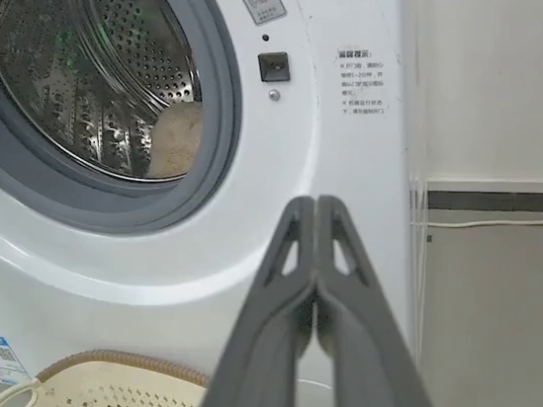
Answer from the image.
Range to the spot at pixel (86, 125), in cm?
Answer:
66.3
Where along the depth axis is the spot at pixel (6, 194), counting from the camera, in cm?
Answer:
53.7
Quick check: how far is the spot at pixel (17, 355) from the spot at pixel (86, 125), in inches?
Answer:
12.8
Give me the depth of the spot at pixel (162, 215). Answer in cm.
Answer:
47.7
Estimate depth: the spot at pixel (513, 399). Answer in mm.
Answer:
613
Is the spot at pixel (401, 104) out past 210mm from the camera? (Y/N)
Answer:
Y
